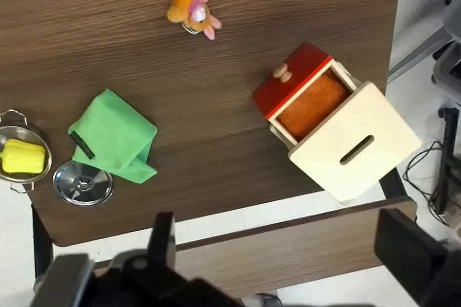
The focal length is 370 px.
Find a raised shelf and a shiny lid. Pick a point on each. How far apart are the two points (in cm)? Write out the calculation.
Raised shelf: pixel (269, 258), depth ≈ 72.1 cm
Shiny lid: pixel (84, 183), depth ≈ 63.3 cm
Offset across the image ≈ 35.9 cm
Depth offset = 72.1 - 63.3 = 8.8 cm
Distance = √(offset across the image² + depth offset²) = √(35.9² + 8.8²) = 37.0 cm
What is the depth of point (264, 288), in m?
0.770
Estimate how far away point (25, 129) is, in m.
0.562
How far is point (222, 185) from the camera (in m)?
0.675
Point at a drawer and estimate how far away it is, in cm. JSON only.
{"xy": [301, 78], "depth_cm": 50.3}
